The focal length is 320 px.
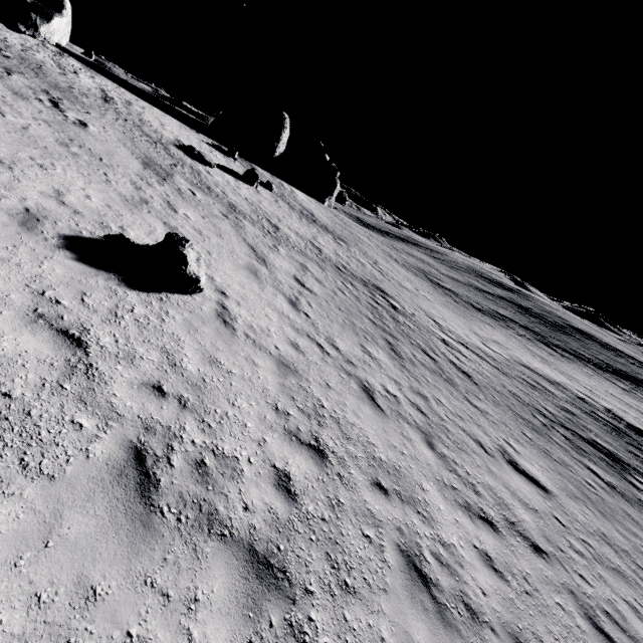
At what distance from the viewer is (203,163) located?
2159 centimetres

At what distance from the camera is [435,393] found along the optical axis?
11.1m

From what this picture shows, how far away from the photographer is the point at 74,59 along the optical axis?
74.7 feet

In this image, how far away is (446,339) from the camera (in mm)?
19406

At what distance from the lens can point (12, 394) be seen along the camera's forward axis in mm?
3580

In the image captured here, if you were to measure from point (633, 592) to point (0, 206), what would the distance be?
1552 centimetres

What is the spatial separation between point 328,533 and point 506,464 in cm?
733

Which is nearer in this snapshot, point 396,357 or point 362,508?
point 362,508

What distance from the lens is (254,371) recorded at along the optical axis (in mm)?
6539

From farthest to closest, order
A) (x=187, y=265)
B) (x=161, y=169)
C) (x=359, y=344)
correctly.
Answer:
1. (x=161, y=169)
2. (x=359, y=344)
3. (x=187, y=265)

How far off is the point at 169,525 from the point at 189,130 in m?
34.1

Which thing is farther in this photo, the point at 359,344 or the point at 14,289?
the point at 359,344

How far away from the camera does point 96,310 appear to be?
17.5ft

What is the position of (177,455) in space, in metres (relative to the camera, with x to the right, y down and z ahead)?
(-1.85, 1.72, 4.12)

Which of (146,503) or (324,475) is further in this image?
(324,475)

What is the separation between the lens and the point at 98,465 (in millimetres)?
3508

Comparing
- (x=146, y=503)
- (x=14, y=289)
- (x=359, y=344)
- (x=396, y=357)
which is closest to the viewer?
(x=146, y=503)

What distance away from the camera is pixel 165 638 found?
9.00 feet

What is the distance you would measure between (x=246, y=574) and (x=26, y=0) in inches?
617

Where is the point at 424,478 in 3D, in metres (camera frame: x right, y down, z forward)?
(2.16, 3.30, 6.76)

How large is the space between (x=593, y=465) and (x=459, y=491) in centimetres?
1010

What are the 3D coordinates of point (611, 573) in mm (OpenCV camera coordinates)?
(6702, 5819, 7434)

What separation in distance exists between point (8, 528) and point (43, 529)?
24cm
